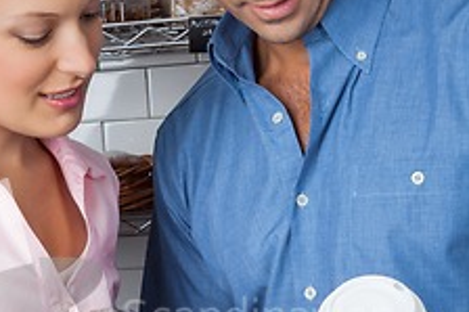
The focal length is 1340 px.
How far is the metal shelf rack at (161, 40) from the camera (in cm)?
242.4
